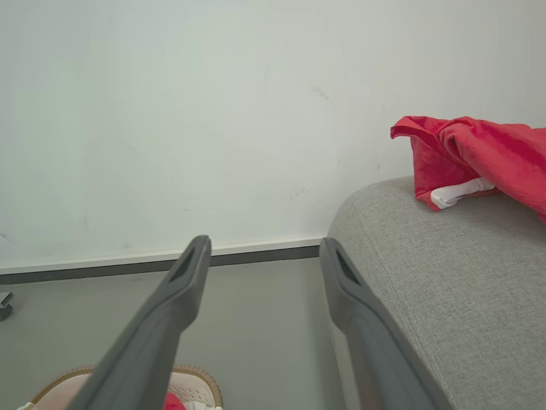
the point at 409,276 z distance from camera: 10.4 in
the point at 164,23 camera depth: 20.6 in
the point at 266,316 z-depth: 25.0 in
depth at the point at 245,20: 20.6 in
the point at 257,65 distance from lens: 22.0 in
